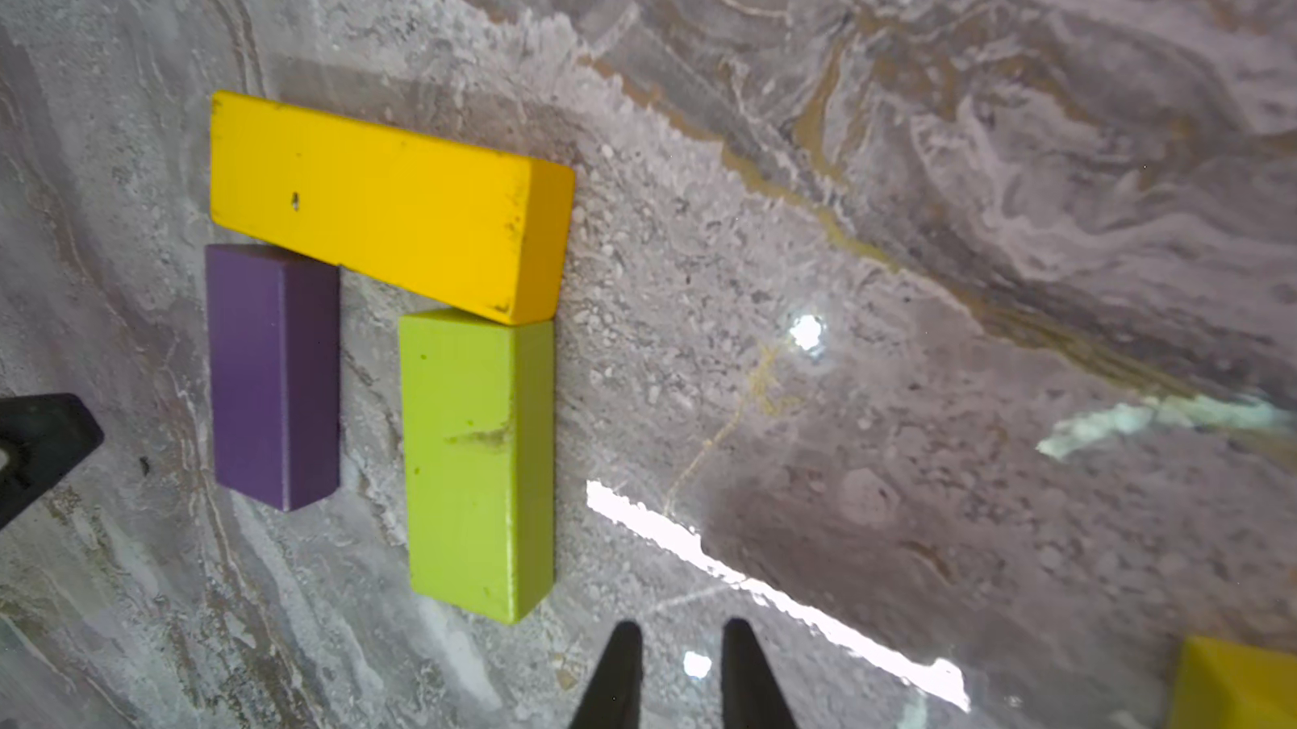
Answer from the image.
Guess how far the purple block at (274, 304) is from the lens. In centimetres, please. 12.9 centimetres.
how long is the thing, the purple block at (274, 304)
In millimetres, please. 62 millimetres.
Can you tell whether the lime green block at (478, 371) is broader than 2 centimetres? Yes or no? Yes.
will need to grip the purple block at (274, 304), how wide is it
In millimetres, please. 32 millimetres.
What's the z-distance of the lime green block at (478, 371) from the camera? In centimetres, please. 10.9 centimetres.
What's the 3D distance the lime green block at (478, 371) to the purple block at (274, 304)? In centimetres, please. 6.1 centimetres.
